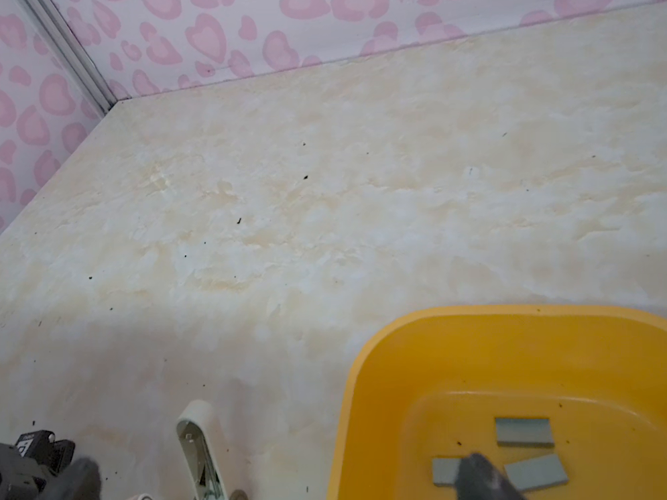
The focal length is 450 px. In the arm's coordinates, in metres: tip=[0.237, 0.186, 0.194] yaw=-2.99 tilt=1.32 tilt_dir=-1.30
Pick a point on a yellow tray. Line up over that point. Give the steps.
Yellow tray: at (336, 483)
Going straight down, the gripper lands: below the picture
Gap right in the picture ≈ -0.021 m
Gap up in the picture ≈ 0.042 m
Picture right, in the arm's axes = (cos(yaw), sin(yaw)) = (cos(-2.99), sin(-2.99)) = (-0.989, -0.151)
Picture up, in the arm's axes = (-sin(yaw), cos(yaw)) = (0.151, -0.989)
Move = gap right · picture right + gap up · picture up = -0.021 · (-0.989, -0.151) + 0.042 · (0.151, -0.989) = (0.027, -0.038) m
Goal = tip + move = (0.237, 0.186) + (0.027, -0.038) = (0.264, 0.148) m
Length of the move = √(0.027² + (-0.038)²) = 0.047 m
Already lined up (within 0.02 m)? 0.047 ≥ 0.02, so no
